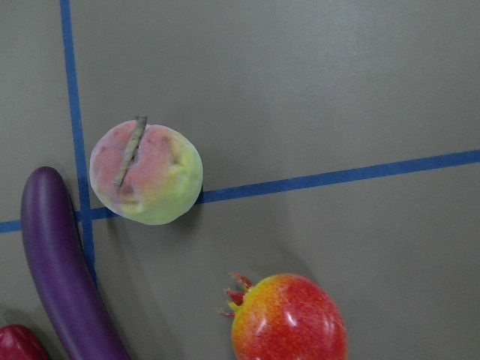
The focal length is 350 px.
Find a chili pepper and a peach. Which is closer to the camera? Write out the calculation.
Chili pepper: at (20, 344), depth ≈ 29.1 cm
Peach: at (159, 187), depth ≈ 24.1 cm
Compare the depths: 24.1 < 29.1
Closer to the camera: peach
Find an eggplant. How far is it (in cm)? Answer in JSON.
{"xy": [76, 309], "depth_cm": 27.7}
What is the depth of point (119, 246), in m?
0.310
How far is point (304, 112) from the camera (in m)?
0.298
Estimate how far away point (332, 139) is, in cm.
29.3
